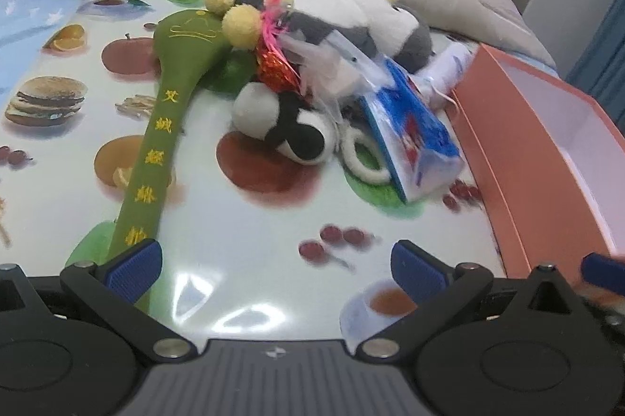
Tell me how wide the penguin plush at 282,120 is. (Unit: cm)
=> 5.5 cm wide.
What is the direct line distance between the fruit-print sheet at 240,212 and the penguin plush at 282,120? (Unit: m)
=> I get 0.093 m.
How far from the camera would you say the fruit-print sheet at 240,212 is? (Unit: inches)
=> Approximately 11.6 in.
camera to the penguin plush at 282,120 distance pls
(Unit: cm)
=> That's 32.3 cm.
